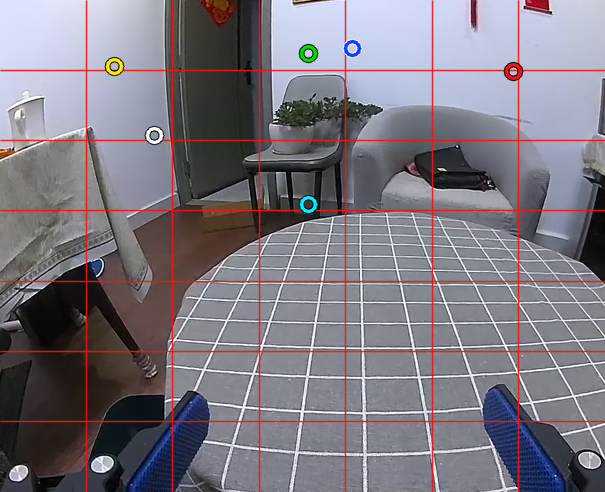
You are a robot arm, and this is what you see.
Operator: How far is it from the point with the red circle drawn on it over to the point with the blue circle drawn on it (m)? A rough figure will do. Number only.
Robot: 0.8
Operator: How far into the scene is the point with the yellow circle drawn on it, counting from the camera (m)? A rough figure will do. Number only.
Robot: 1.7
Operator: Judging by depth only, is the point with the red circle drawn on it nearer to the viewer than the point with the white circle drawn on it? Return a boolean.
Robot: True
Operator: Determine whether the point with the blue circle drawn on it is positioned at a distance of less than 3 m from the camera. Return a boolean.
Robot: True
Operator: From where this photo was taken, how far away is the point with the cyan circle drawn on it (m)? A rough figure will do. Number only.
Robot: 2.0
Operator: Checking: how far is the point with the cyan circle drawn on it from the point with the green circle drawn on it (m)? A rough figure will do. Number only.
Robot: 0.9
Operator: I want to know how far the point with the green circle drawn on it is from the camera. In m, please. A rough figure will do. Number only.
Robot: 1.7
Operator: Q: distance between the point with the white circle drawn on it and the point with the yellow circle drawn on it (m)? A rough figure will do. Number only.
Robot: 0.6
